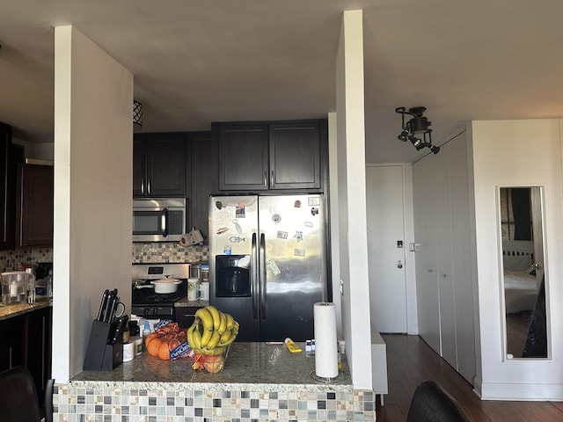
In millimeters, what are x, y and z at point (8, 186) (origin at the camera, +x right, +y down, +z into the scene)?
(-2356, -209, 3322)

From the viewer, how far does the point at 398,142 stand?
13.3 ft

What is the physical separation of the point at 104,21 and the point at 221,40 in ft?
1.64

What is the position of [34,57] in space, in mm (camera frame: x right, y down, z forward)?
(-1273, -792, 1987)

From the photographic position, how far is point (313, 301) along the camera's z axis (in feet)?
9.97

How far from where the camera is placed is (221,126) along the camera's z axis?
127 inches

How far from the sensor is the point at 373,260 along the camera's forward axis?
537 centimetres

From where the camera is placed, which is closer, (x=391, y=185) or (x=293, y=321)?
(x=293, y=321)

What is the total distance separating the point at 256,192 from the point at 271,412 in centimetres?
194

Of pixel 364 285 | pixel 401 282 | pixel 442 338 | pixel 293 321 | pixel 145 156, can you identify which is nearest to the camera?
pixel 364 285

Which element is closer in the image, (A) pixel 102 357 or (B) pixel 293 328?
(A) pixel 102 357

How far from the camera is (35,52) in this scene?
6.31 feet

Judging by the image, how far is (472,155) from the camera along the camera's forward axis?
3.31 m

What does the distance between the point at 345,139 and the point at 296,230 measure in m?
1.54

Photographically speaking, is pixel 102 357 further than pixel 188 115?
No

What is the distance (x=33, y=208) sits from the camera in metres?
3.46

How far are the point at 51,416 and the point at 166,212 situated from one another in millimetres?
2133

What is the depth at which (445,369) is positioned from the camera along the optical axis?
3930 millimetres

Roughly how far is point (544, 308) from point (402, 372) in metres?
1.43

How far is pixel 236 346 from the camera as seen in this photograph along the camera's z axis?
6.64 ft

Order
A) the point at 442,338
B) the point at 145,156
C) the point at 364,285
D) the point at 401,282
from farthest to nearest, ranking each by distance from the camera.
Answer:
the point at 401,282
the point at 442,338
the point at 145,156
the point at 364,285

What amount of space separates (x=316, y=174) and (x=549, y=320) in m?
2.30

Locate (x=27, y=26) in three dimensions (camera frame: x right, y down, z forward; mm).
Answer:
(-1104, -801, 1675)
